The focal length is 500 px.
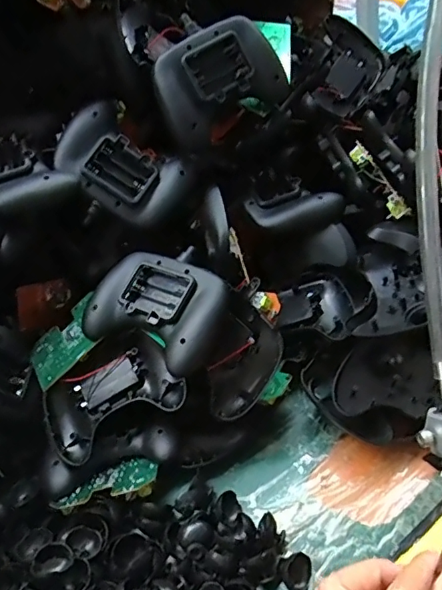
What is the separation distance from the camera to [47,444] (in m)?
0.42

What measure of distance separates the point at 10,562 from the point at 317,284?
35.5 centimetres

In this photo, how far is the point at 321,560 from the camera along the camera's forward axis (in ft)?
1.18

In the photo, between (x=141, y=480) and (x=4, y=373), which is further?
(x=4, y=373)

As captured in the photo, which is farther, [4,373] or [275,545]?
[4,373]

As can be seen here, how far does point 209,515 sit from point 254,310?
167 mm

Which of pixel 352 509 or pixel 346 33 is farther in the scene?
pixel 346 33

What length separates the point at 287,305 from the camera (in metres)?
0.50

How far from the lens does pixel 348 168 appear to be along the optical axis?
494 mm

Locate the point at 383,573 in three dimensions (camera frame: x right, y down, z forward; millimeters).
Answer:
(83, 142, 251)

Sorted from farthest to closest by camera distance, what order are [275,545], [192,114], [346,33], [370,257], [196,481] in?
[346,33]
[370,257]
[192,114]
[196,481]
[275,545]

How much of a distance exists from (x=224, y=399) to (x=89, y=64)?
33.5 centimetres

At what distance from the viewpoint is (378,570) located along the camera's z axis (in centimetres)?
25.2

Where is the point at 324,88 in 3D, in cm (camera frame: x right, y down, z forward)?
(11.2, -22.2, 55.0)

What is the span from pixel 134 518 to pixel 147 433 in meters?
0.07

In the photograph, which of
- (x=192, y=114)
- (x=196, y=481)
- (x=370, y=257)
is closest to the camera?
(x=196, y=481)

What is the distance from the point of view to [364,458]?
42.0 cm

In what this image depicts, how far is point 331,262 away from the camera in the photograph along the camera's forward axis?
48.4 centimetres

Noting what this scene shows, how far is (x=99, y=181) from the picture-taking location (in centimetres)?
44.1

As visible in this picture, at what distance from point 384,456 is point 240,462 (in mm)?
121

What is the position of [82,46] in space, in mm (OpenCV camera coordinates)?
(-128, -228, 469)

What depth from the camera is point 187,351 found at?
378 millimetres

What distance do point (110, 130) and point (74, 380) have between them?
225 millimetres
